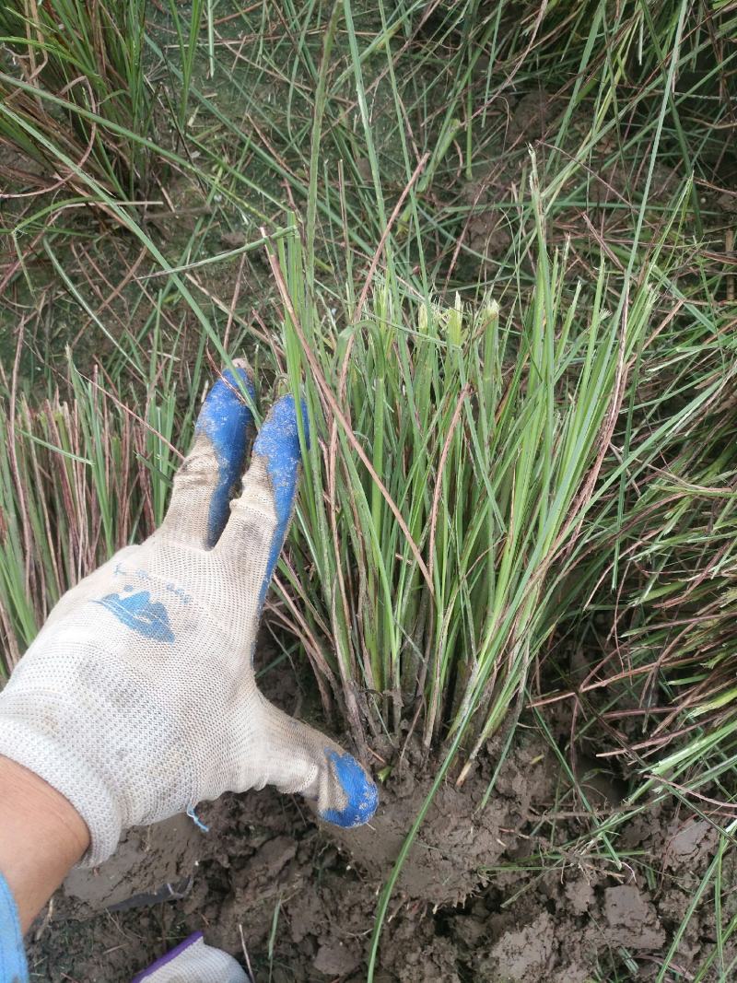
Operator: Guess how far the ornamental grass clump near 445,488 is from the lens. Answer in inches. A rough figure will do. Just the number.
Robot: 17
